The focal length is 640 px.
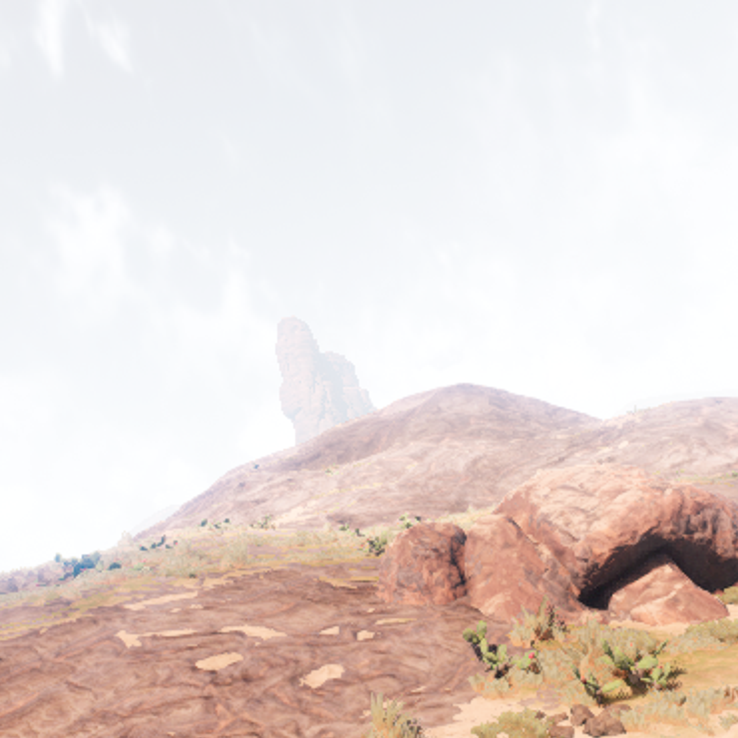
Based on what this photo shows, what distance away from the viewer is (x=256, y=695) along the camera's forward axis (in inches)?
228

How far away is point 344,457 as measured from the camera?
1671 inches

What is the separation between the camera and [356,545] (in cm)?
1455

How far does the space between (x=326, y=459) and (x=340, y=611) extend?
35.0m

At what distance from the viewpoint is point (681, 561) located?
766cm

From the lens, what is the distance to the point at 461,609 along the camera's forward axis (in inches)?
305

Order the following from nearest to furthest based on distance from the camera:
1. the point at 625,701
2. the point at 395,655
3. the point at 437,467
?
1. the point at 625,701
2. the point at 395,655
3. the point at 437,467

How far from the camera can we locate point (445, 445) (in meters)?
36.9

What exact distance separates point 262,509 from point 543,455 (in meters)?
14.7

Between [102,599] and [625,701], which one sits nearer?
[625,701]

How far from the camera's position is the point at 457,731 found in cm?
477

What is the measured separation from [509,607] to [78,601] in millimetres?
5963

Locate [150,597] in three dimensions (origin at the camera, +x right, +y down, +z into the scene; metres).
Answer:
(-3.00, 3.25, 8.88)

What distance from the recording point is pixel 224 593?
8778 millimetres

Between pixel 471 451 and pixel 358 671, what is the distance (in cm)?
2836

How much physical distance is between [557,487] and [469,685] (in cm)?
422

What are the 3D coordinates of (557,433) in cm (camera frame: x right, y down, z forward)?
(1172, 425, 3813)

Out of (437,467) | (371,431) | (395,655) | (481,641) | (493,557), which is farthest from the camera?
(371,431)

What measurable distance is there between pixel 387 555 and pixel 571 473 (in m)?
3.16

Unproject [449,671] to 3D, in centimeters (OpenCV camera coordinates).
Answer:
(83, 310, 608)

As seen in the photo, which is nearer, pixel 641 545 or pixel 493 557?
pixel 641 545

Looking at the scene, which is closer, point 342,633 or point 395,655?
point 395,655

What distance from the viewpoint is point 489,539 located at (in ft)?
27.5
